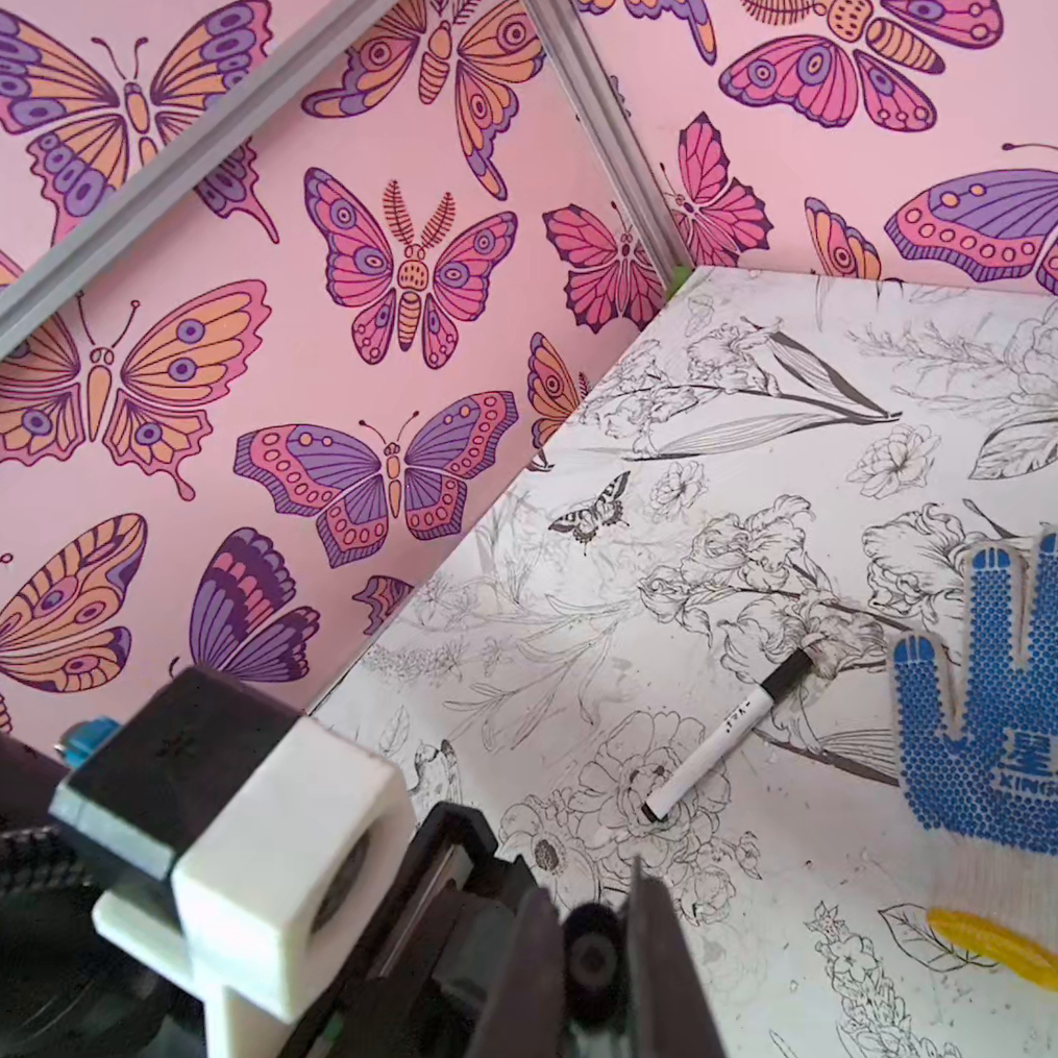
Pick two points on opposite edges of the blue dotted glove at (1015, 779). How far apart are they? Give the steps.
Real span ~ 21.6 cm
Opposite edges: (992, 956), (1048, 533)
Span in pixels = sqrt((1048 - 992)**2 + (956 - 533)**2) = 427 px
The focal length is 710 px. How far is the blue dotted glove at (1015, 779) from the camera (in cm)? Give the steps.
Depth = focal length * real span / span in pixels = 710 * 21.6 / 427 = 35.9 cm
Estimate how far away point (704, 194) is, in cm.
74.9
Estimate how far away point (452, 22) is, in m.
0.658
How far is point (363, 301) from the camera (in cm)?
68.7
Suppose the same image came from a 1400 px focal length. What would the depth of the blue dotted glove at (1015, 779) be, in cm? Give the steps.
Depth = focal length * real span / span in pixels = 1400 * 21.6 / 427 = 70.8 cm
